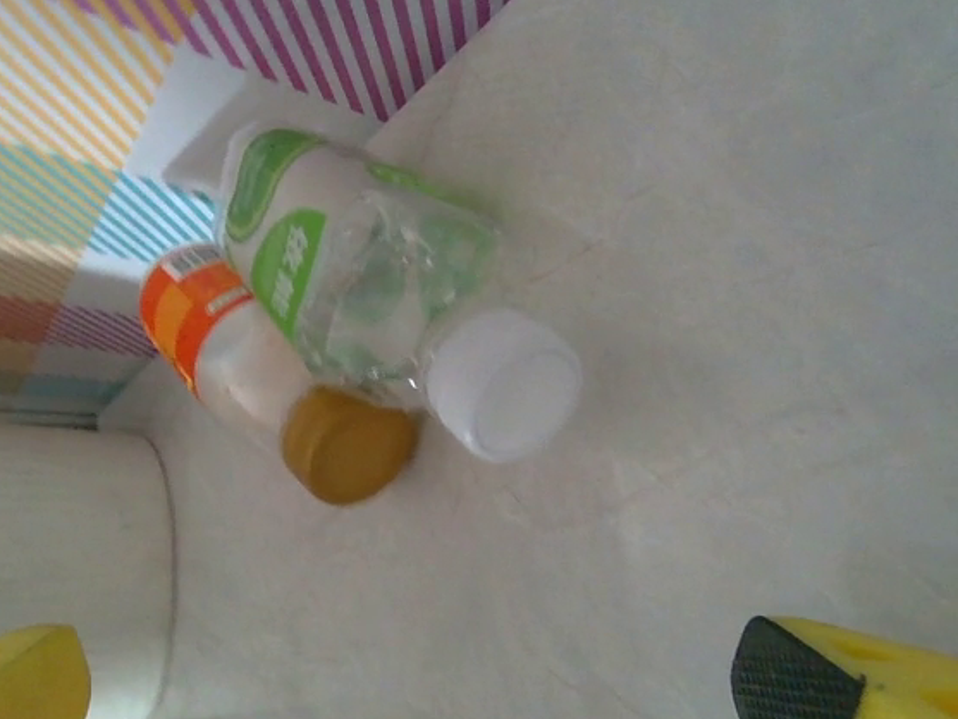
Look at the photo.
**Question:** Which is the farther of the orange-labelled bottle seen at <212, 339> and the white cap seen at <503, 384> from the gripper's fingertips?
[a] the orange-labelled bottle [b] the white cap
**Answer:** a

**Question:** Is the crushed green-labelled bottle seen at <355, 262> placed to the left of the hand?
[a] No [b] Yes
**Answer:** b

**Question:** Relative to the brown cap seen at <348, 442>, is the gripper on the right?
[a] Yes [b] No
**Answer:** a

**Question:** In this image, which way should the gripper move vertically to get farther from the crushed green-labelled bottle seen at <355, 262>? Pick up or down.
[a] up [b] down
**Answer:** b

